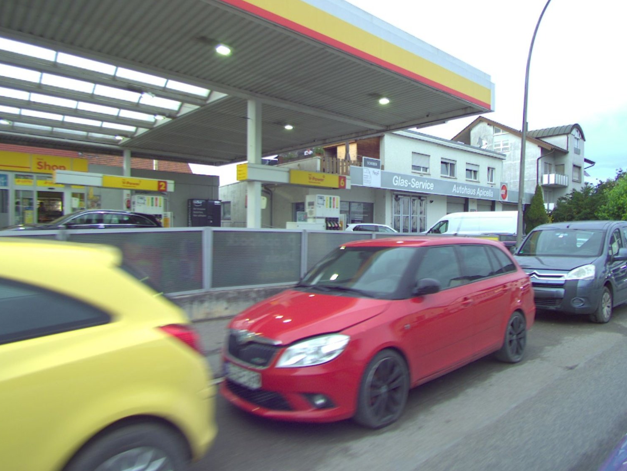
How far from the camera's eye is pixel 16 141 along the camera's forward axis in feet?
63.6

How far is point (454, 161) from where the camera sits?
30.1 metres

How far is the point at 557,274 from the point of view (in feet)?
23.2

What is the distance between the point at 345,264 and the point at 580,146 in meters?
49.8

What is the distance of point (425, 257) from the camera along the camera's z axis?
13.1 ft

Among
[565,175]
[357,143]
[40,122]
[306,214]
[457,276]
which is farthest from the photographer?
[565,175]

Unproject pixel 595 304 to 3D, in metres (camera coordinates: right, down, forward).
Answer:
(4.53, 1.06, 6.80)

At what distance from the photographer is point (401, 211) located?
25697 millimetres

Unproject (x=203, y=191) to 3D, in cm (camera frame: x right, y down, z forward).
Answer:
(-647, -251, 2442)

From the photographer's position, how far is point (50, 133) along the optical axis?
60.5 feet

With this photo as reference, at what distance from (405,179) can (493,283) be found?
66.1ft

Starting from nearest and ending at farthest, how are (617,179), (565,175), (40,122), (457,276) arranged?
(457,276)
(40,122)
(565,175)
(617,179)

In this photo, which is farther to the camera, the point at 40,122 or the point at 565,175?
the point at 565,175

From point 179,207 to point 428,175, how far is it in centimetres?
1497

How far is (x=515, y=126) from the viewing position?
1807 inches

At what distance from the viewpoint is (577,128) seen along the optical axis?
43.9 metres

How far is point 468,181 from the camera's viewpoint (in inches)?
1147

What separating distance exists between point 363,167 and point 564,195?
29.0 meters

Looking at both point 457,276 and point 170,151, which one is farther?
point 170,151

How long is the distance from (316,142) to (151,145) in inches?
326

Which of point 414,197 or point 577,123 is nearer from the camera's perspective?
point 414,197

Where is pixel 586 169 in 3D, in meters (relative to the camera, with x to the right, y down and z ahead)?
(30.01, -6.96, 46.20)

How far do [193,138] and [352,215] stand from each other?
11.6 meters
